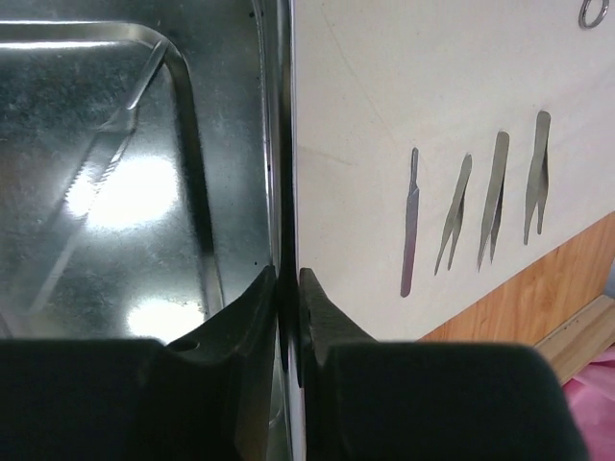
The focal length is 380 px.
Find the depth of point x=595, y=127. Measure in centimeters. 33.3 centimetres.
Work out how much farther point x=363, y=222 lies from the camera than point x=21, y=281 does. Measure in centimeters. 8.1 centimetres.
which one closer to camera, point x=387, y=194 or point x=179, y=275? Point x=179, y=275.
